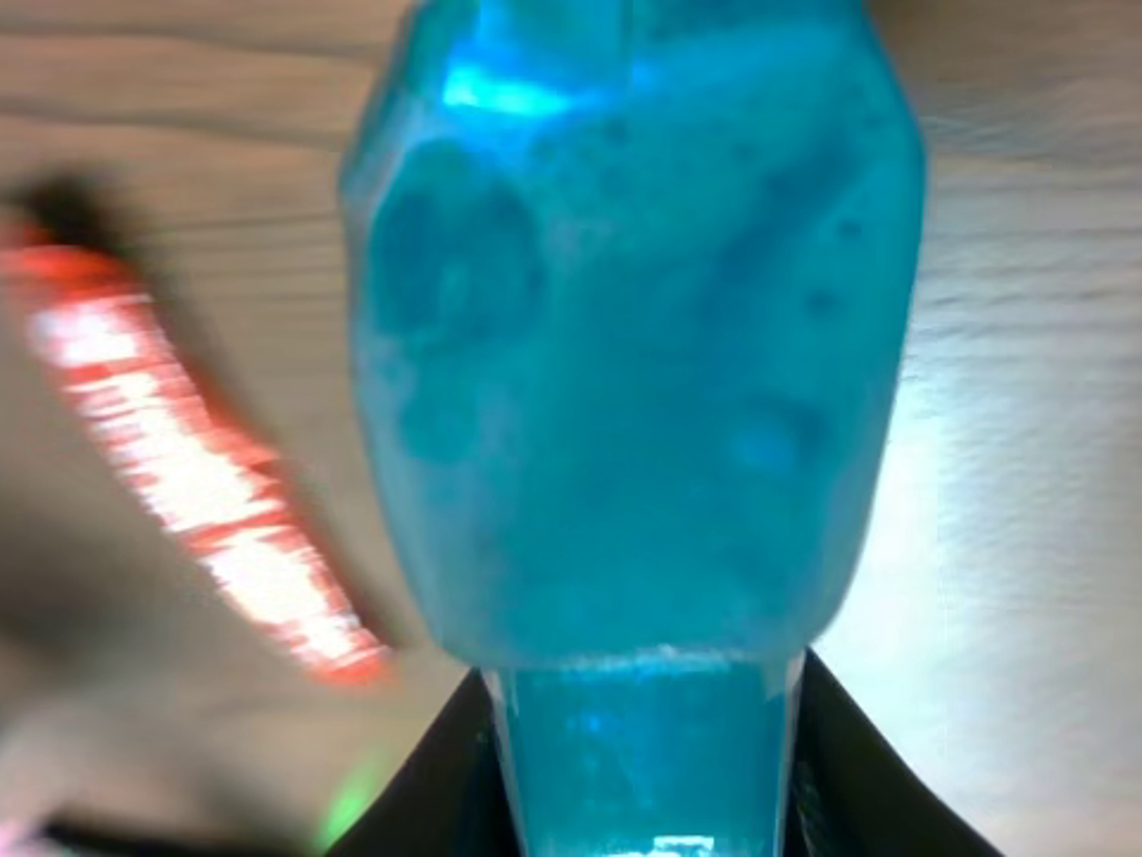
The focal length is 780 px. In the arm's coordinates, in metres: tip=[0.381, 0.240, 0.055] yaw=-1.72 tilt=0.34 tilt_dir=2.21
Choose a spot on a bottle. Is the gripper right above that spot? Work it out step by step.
Bottle: pixel (629, 539)
Where the gripper would land: (713, 401)
Gap right in the picture ≈ 0.002 m
Gap up in the picture ≈ 0.039 m (as if seen from straight overhead; perspective puts the point's pixel below the landing spot)
Picture right, in the arm's axes = (cos(yaw), sin(yaw)) = (cos(-1.72), sin(-1.72)) = (-0.149, -0.989)
Picture up, in the arm's axes = (-sin(yaw), cos(yaw)) = (0.989, -0.149)
Move = gap right × picture right + gap up × picture up = 0.002 × (-0.149, -0.989) + 0.039 × (0.989, -0.149) = (0.038, -0.008) m
Goal = tip + move = (0.381, 0.240) + (0.038, -0.008) = (0.419, 0.232) m
Length of the move = √(0.038² + (-0.008)²) = 0.039 m
Lined up (within 0.02 m)? 0.039 ≥ 0.02, so no
